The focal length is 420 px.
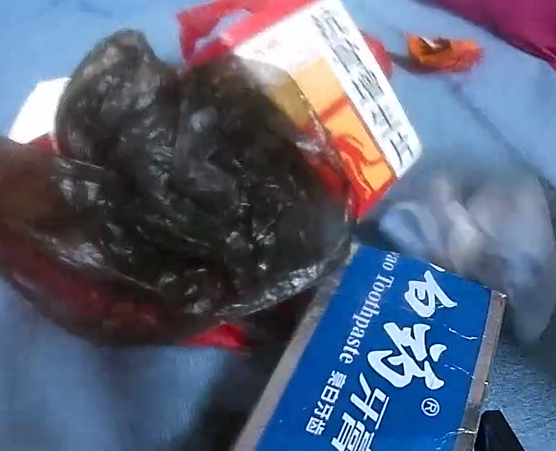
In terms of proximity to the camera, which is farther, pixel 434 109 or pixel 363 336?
pixel 434 109

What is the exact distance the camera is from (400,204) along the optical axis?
182 millimetres

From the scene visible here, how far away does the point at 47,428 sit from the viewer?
0.115 meters

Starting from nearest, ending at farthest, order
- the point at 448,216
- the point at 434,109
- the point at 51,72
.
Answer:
the point at 448,216, the point at 434,109, the point at 51,72

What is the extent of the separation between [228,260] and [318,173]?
0.116ft

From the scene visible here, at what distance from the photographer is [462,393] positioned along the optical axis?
88mm

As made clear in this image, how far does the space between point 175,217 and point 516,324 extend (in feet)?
0.434

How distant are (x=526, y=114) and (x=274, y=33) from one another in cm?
23.6

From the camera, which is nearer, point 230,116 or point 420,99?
point 230,116

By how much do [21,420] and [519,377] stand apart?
0.599 feet

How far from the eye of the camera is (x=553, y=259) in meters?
0.169

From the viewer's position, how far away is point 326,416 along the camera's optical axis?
87mm

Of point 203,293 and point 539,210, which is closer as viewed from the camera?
point 203,293

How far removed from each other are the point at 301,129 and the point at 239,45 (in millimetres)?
36

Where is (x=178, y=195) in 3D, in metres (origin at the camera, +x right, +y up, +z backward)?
(-0.027, 0.009, -0.111)

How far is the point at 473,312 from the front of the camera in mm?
105

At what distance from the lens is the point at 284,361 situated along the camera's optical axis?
99mm

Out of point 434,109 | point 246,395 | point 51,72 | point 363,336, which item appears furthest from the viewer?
point 51,72

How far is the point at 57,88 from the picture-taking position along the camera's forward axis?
192 mm

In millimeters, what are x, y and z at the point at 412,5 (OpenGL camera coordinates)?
(157, 300, -483)

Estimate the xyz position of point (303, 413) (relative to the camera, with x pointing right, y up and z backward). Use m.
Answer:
(0.005, -0.042, -0.088)

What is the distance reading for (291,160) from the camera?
11.7 centimetres

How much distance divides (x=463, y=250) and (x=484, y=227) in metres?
0.023
